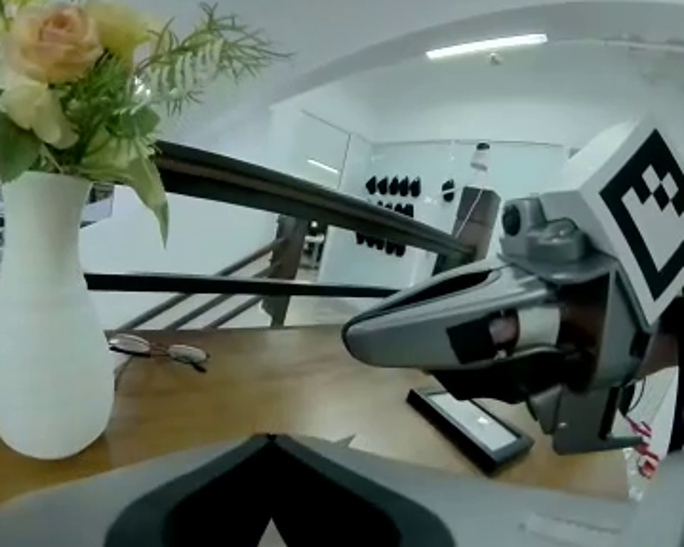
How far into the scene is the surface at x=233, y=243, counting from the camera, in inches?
83.7

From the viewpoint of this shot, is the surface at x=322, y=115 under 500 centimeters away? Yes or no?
yes

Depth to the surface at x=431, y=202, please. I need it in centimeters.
360.1

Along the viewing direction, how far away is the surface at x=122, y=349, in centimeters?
25.9

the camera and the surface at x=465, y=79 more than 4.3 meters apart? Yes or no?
no

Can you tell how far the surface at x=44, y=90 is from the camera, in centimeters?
6.5

